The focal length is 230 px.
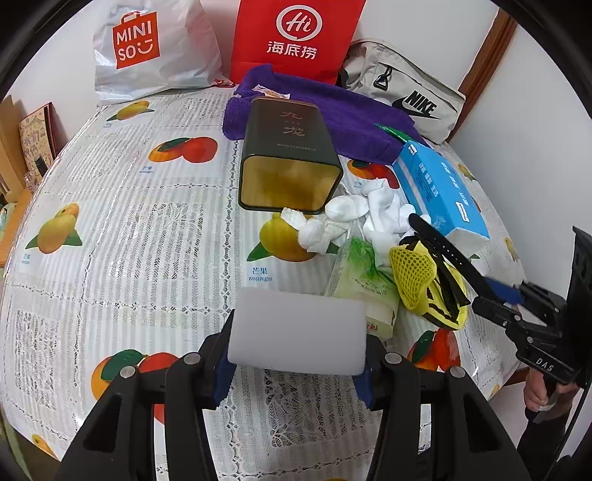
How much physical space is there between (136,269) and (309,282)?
0.137 m

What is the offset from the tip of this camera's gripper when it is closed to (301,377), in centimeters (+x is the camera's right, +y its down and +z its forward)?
(0.6, 4.7, 0.9)

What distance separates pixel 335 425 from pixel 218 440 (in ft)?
0.265

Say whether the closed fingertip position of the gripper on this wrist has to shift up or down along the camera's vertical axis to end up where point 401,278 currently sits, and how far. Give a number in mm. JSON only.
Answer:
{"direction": "up", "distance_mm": 20}

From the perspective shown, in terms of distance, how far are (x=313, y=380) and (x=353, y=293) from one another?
2.63 inches

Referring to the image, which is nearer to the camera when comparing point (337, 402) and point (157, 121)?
point (337, 402)

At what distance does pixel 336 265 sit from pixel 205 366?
127 millimetres

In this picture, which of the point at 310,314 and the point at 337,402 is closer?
the point at 310,314

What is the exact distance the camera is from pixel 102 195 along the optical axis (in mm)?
167

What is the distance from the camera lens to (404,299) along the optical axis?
145 mm

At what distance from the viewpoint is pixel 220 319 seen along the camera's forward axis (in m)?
0.147

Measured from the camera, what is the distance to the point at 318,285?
0.178 meters

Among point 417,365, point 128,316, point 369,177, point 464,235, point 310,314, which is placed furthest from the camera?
point 369,177

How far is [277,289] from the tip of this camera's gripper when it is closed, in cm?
4.0

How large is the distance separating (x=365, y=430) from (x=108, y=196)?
0.310m

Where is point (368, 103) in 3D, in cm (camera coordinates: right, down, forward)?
(16.2, -32.5, 38.3)

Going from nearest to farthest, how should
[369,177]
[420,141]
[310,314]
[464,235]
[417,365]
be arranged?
[310,314] < [417,365] < [464,235] < [369,177] < [420,141]

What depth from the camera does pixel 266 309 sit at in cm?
7.9

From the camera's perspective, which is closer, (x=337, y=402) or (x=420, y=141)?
(x=337, y=402)

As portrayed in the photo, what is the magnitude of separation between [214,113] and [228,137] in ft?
0.263

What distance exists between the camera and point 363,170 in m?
0.277

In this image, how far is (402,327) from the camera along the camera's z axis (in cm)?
17.7

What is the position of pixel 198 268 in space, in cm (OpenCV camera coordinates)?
(-7.0, 0.8, 16.0)

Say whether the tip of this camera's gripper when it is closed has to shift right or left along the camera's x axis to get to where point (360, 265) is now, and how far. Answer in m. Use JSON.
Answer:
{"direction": "right", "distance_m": 0.052}

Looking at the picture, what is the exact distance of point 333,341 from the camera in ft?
0.250

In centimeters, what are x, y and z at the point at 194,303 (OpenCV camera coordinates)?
(-6.9, 3.3, 14.7)

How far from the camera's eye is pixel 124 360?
113 mm
